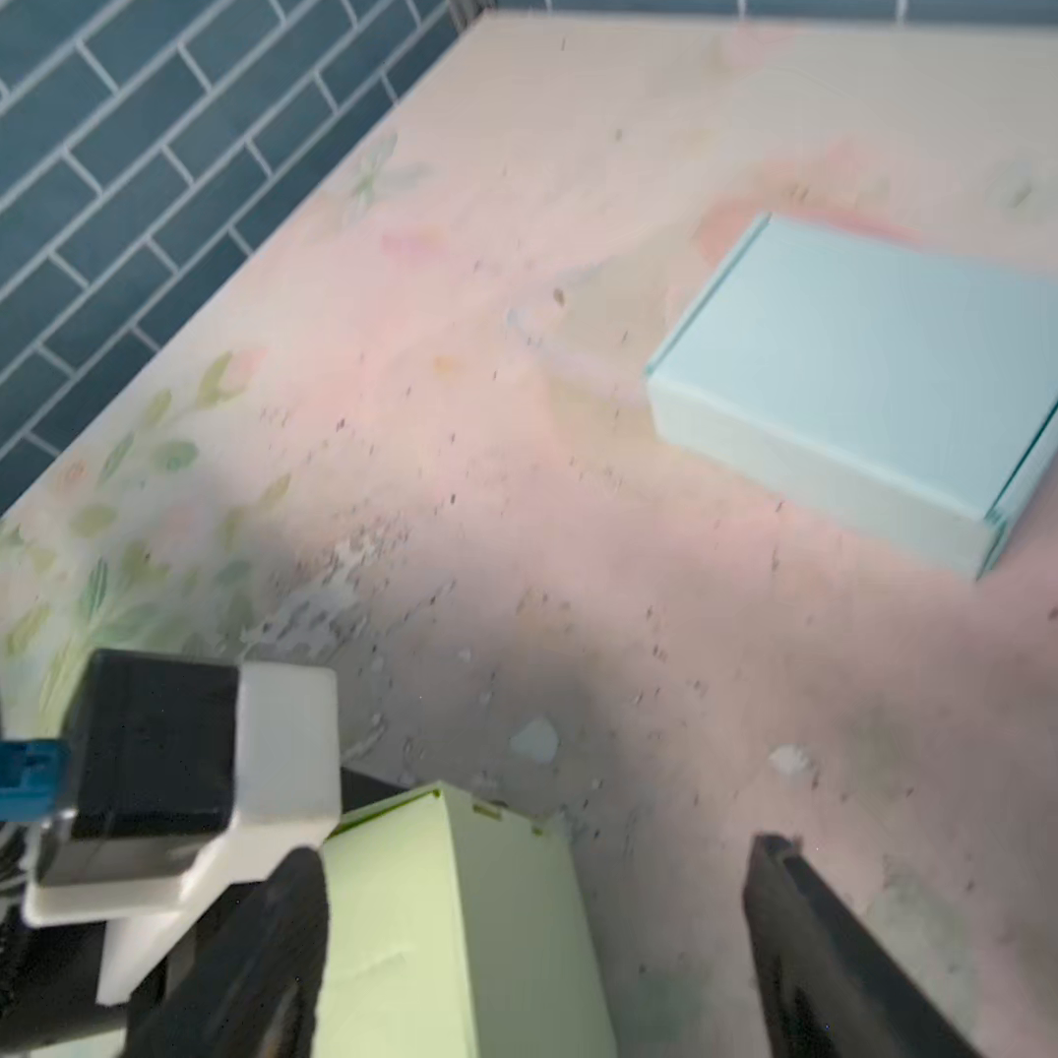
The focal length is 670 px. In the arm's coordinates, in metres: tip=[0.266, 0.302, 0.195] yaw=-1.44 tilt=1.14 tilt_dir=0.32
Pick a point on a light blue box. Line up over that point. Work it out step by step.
Light blue box: at (889, 379)
Going straight down, the gripper lands at: (712, 957)
Offset right in the picture ≈ 0.105 m
Offset up in the picture ≈ 0.173 m
Picture right, in the arm's axes = (cos(yaw), sin(yaw)) = (cos(-1.44), sin(-1.44)) = (0.130, -0.991)
Picture up, in the arm's axes = (-sin(yaw), cos(yaw)) = (0.991, 0.130)
Move = offset right × picture right + offset up × picture up = 0.105 × (0.130, -0.991) + 0.173 × (0.991, 0.130) = (0.185, -0.082) m
New position = tip + move = (0.266, 0.302) + (0.185, -0.082) = (0.451, 0.220) m
Distance to move = √(0.185² + (-0.082)²) = 0.202 m
Lined up before moving (within 0.02 m)? 0.202 ≥ 0.02, so no
